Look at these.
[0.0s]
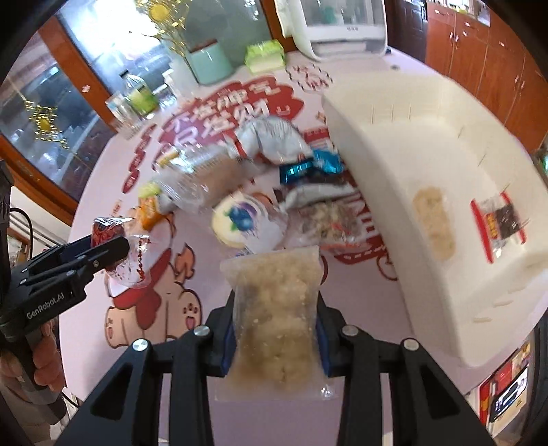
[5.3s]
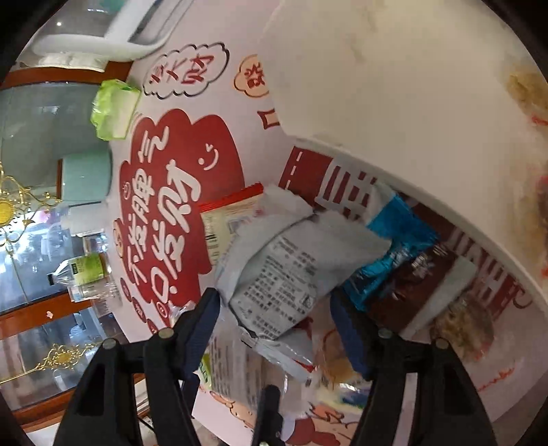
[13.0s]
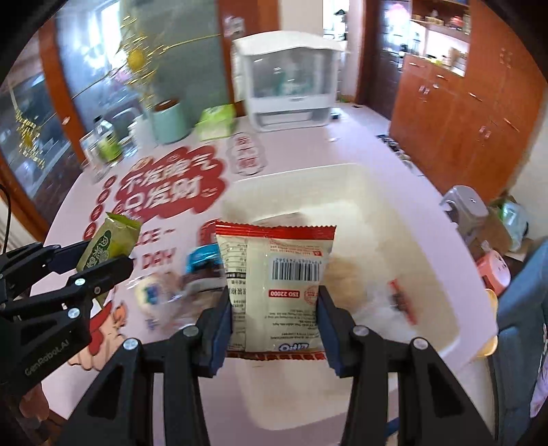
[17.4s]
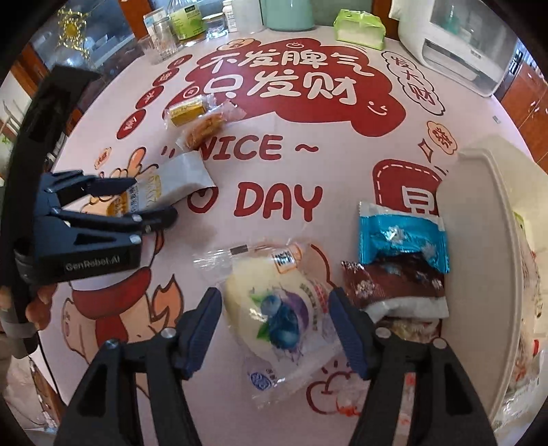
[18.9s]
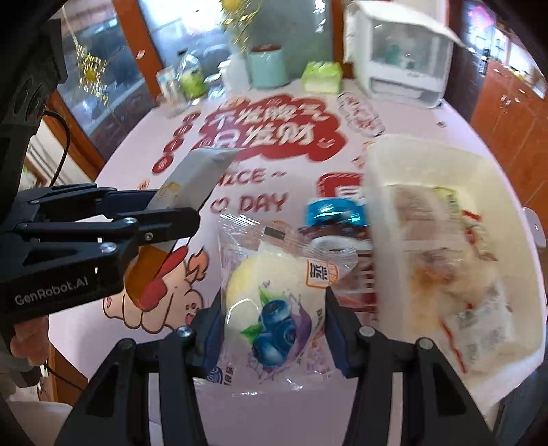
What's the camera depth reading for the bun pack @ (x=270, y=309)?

89 millimetres

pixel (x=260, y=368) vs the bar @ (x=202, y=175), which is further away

the bar @ (x=202, y=175)

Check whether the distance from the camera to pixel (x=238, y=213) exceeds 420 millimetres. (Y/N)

N

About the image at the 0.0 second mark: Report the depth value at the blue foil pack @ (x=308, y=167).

228 millimetres

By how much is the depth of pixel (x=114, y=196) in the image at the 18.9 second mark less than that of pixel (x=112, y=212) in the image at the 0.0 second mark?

233 millimetres

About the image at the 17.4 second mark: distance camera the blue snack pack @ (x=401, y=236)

127 millimetres

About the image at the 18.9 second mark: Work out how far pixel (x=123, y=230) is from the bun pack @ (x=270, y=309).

73 millimetres

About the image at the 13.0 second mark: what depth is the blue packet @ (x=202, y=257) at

304 millimetres

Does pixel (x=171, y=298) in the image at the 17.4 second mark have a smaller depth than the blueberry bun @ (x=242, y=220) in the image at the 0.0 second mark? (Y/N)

Y

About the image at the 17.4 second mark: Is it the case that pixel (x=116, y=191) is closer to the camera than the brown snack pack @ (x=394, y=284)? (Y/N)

N

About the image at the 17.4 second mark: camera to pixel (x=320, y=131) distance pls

185 millimetres

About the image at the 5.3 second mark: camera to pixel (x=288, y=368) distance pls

115 millimetres

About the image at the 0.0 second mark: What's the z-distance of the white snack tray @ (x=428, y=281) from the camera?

107 millimetres

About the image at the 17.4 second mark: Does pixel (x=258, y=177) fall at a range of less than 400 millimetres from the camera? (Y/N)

Y

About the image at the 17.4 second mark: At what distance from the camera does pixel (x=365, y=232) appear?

141 millimetres

